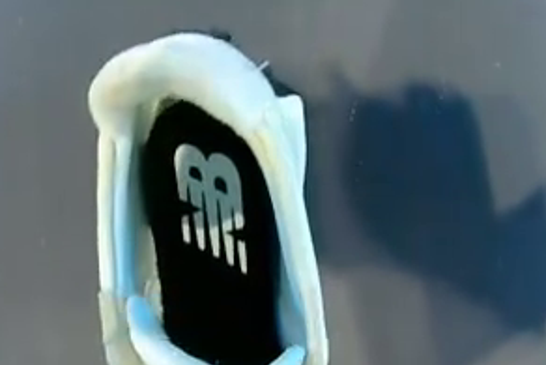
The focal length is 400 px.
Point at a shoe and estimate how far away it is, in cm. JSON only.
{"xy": [208, 266], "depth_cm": 18.3}
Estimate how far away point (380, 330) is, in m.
0.224
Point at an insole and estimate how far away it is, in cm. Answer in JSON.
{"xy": [208, 204], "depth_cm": 17.6}
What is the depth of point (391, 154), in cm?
20.7
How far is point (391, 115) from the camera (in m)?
0.204
